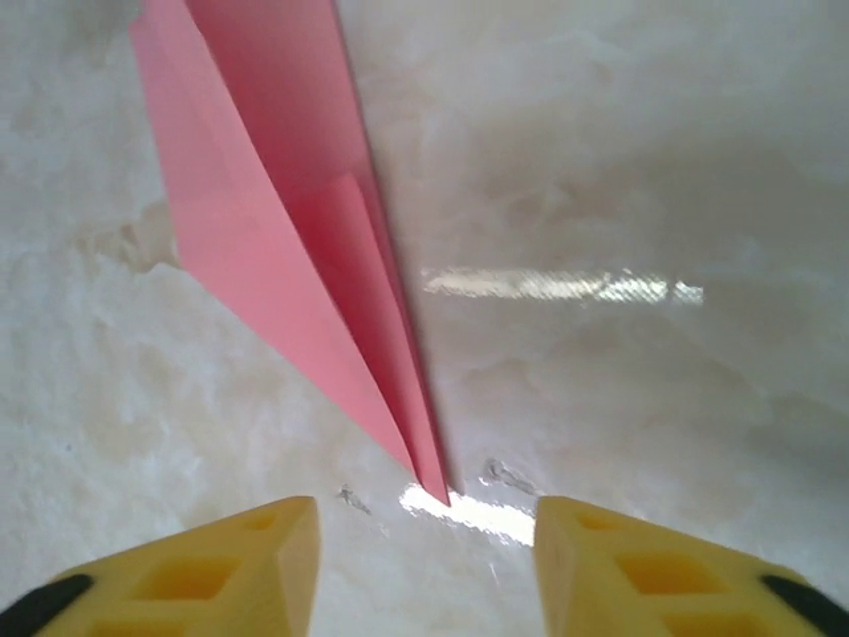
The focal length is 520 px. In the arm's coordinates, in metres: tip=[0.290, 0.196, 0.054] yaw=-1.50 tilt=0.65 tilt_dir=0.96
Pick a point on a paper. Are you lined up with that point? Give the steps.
Paper: at (279, 215)
Spot straight below the gripper: (518, 453)
Error right in the image ≈ -0.076 m
Error up in the image ≈ 0.066 m
Image right, in the arm's axes = (cos(yaw), sin(yaw)) = (cos(-1.50), sin(-1.50)) = (0.071, -0.997)
Image up, in the arm's axes = (-sin(yaw), cos(yaw)) = (0.997, 0.071)
Move = error right × image right + error up × image up = -0.076 × (0.071, -0.997) + 0.066 × (0.997, 0.071) = (0.060, 0.080) m
Goal = tip + move = (0.290, 0.196) + (0.060, 0.080) = (0.350, 0.276) m
Distance to move = √(0.060² + 0.080²) = 0.100 m
Lined up (within 0.02 m)? 0.100 ≥ 0.02, so no
